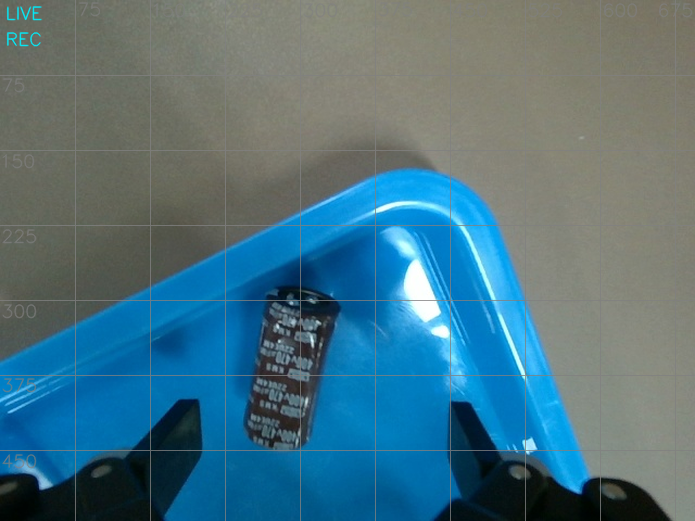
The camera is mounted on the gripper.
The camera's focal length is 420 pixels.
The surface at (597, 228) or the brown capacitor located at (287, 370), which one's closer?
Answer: The brown capacitor located at (287, 370).
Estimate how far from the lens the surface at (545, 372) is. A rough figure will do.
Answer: Approximately 170 millimeters.
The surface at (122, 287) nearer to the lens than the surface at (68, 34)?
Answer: No.
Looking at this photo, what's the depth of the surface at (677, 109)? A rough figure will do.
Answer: Approximately 182 millimeters.
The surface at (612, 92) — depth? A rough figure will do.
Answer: Approximately 176 millimeters.
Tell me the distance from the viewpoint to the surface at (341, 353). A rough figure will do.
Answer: Approximately 191 millimeters.
